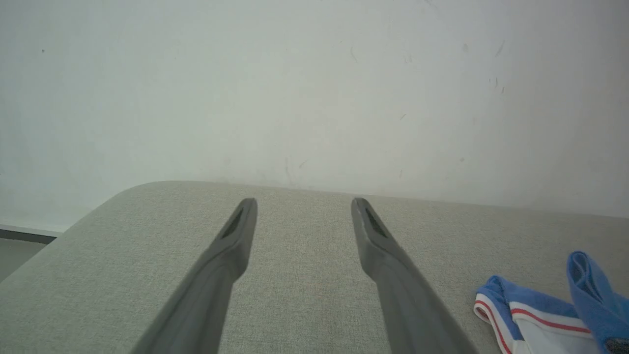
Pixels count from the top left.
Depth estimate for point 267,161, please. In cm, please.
roughly 56.8 centimeters
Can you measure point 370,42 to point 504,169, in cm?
roughly 41.1 centimeters
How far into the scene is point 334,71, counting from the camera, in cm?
roughly 46.6 centimeters
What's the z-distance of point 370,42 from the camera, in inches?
roughly 17.3 inches
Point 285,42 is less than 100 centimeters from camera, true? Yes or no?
yes
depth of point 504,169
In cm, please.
roughly 53.6 centimeters
